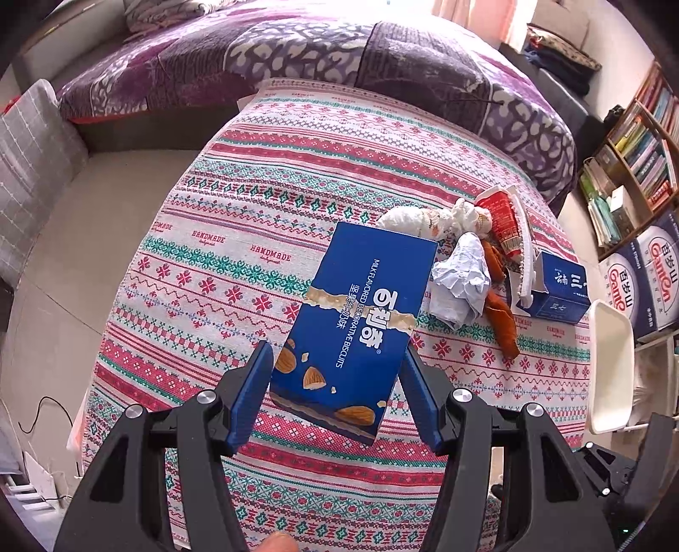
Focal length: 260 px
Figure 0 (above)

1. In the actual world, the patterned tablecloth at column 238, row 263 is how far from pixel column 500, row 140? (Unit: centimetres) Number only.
52.5
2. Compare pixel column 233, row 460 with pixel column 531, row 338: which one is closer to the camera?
pixel column 233, row 460
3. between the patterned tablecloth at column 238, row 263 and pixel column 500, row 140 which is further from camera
pixel column 500, row 140
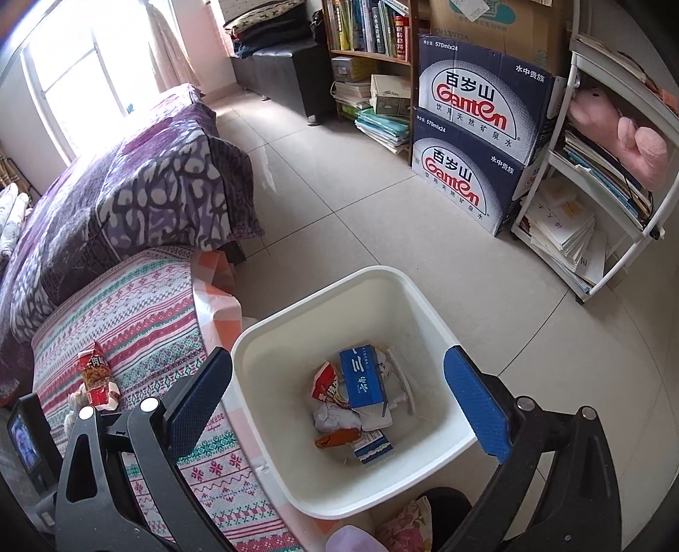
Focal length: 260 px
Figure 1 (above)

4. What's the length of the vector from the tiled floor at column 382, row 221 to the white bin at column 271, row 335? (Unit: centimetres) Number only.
49.8
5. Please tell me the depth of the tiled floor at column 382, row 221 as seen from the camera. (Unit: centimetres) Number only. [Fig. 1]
69.0
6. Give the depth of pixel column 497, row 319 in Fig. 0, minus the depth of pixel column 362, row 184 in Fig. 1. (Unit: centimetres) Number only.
-55.8
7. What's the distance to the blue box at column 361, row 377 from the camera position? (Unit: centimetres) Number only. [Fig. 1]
40.6
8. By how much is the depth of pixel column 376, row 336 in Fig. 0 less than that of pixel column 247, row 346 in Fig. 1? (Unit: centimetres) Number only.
16.2
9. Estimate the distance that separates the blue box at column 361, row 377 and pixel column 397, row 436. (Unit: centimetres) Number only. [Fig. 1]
13.7
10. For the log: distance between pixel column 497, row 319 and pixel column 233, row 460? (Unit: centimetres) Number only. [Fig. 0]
27.5
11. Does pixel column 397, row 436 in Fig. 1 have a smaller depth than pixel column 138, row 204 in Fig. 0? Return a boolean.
True
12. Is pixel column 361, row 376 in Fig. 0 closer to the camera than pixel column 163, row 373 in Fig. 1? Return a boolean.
True
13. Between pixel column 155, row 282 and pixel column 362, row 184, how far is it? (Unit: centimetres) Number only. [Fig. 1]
64.2
